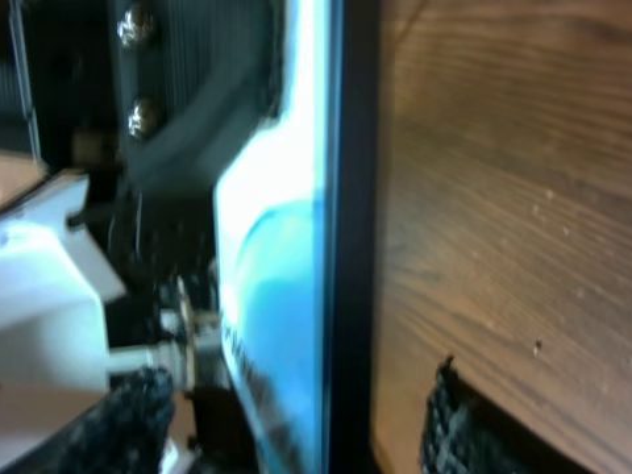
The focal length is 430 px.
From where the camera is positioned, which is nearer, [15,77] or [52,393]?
[15,77]

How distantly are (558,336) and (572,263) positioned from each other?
36mm

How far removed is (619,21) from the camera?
0.562 ft

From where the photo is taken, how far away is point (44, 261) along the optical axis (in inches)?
8.69

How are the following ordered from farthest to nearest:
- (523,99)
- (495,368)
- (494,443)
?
1. (495,368)
2. (523,99)
3. (494,443)

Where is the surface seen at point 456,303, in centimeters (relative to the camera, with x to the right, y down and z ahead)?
(9.0, 4.3, 27.5)

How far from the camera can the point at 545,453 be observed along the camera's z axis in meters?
0.061

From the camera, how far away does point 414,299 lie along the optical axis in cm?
31.8

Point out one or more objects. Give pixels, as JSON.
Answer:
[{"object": "phone", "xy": [283, 263]}]

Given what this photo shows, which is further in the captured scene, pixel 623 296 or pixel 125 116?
pixel 623 296

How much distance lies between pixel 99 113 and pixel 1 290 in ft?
0.478

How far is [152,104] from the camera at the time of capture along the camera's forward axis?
10.0cm

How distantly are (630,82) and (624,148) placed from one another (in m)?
0.026

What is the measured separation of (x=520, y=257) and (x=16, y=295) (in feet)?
0.889

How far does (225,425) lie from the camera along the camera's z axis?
378 mm

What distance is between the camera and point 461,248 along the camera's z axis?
267 mm

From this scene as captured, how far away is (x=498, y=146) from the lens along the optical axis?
0.234 meters

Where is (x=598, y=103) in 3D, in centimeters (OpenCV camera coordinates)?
(11.9, -5.6, 18.1)
